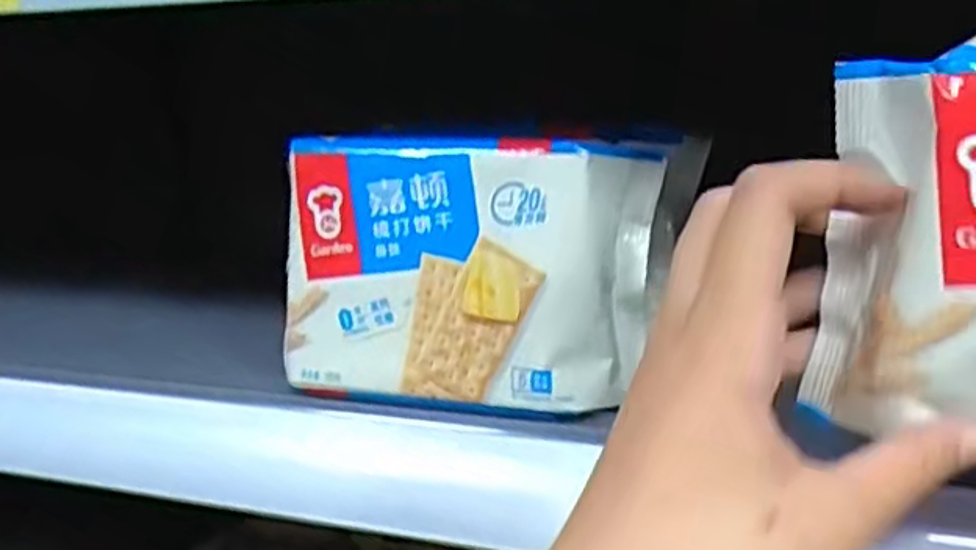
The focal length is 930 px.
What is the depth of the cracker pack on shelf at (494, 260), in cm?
36.0
